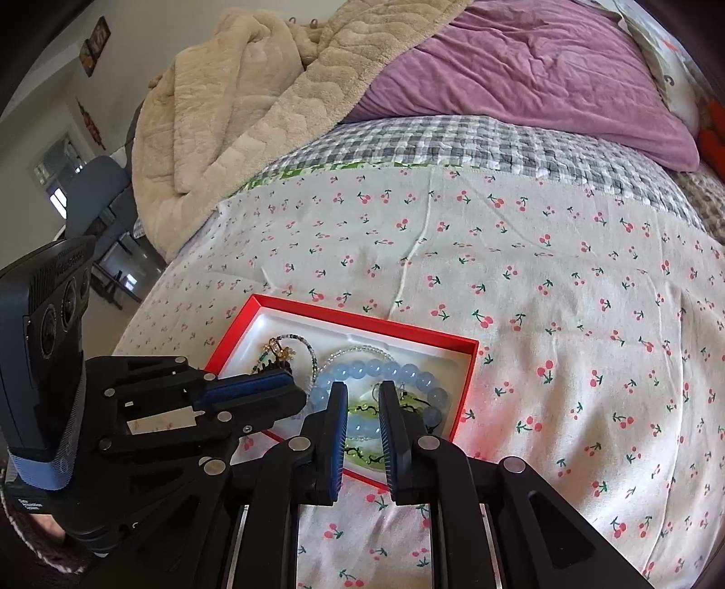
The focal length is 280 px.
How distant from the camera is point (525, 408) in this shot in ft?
0.52

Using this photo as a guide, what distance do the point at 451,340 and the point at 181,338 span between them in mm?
319

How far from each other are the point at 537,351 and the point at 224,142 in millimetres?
783

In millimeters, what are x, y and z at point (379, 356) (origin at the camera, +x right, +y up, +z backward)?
(10, -24, -173)

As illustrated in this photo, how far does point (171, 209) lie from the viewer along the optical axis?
53.9 centimetres

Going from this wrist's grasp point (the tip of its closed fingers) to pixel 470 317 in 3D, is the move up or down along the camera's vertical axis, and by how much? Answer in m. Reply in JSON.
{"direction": "up", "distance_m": 0.038}

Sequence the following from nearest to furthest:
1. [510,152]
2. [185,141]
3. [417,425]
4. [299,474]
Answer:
[299,474], [417,425], [510,152], [185,141]

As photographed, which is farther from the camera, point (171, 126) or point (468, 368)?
point (171, 126)

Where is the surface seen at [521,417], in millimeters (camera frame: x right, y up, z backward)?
(105, -66, -157)

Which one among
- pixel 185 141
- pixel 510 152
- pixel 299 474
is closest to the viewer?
pixel 299 474

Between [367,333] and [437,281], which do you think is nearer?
[367,333]

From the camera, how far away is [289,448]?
0.246 feet

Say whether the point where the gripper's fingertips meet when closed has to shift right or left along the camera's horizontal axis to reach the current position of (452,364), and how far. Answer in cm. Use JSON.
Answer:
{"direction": "right", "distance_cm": 5.1}

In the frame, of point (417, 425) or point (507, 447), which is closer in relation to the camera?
point (417, 425)

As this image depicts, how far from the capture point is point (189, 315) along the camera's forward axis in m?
0.32

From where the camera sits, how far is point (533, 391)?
16.3cm

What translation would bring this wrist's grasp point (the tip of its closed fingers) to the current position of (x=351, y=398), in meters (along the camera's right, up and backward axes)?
(-0.009, -0.013, -0.037)

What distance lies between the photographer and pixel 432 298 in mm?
230

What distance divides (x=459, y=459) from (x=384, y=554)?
128 mm

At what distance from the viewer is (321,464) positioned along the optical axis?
0.07 meters

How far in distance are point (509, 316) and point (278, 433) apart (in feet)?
0.63

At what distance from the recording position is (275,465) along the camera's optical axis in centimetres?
6.7

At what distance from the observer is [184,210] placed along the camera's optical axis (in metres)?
0.50

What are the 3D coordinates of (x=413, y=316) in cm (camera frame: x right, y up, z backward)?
(4.1, 0.2, -22.6)

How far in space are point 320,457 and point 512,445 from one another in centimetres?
13.8

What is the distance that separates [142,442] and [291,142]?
52.8 cm

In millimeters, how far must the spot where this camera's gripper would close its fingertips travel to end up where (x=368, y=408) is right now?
33
